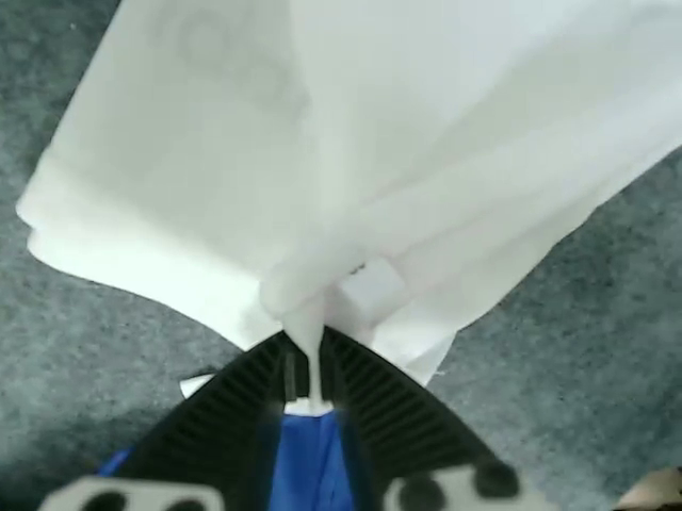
- point [384, 153]–the white shirt located at [353, 160] distance: 0.9 centimetres
- nearer to lens (point [493, 352] / point [384, 153]): point [384, 153]
- proximity winner the white shirt located at [353, 160] vs point [492, 341]: the white shirt located at [353, 160]
- real distance point [492, 341] to point [130, 62]: 14.6 centimetres
- point [613, 252] distance to camera: 16.4 centimetres
